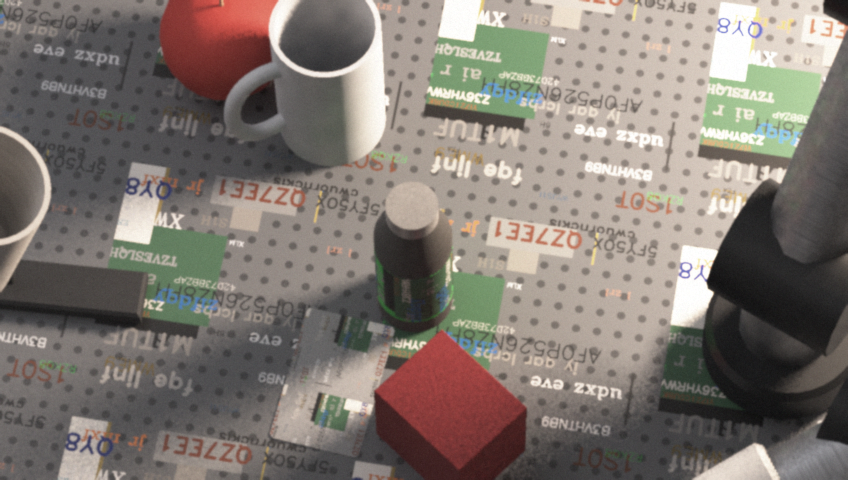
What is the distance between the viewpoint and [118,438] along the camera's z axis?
200.7 centimetres

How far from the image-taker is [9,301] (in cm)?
203.3

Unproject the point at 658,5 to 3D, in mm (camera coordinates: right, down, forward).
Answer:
(145, -145, 2127)

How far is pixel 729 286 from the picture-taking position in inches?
75.21

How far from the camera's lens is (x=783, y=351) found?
1.963 meters

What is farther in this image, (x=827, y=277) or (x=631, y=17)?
(x=631, y=17)

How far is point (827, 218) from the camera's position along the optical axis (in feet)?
6.127

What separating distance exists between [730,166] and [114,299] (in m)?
0.380

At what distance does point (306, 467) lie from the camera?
199.8 cm

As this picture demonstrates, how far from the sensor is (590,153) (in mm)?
2084

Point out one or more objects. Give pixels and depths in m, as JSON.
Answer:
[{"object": "block", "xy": [450, 415], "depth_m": 1.940}, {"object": "mug", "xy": [319, 101], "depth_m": 2.006}]

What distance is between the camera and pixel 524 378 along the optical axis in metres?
2.021

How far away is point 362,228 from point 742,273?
270mm

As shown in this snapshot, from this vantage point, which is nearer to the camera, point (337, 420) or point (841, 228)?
point (841, 228)

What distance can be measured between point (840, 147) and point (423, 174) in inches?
12.84

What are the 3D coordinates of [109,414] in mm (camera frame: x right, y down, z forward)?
(-185, 102, 2014)

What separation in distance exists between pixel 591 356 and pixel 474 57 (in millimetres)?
212
